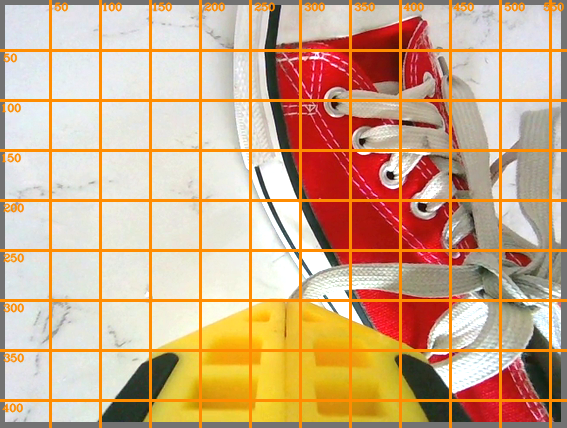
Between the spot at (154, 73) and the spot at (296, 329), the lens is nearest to the spot at (296, 329).
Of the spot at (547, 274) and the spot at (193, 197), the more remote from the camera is the spot at (193, 197).
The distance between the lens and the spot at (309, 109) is 11.3 centimetres.
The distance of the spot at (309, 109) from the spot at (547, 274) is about 8.2 centimetres.
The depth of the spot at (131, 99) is 12.0 centimetres.
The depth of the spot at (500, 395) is 11.3 centimetres.
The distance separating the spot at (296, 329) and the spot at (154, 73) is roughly 10.5 centimetres.
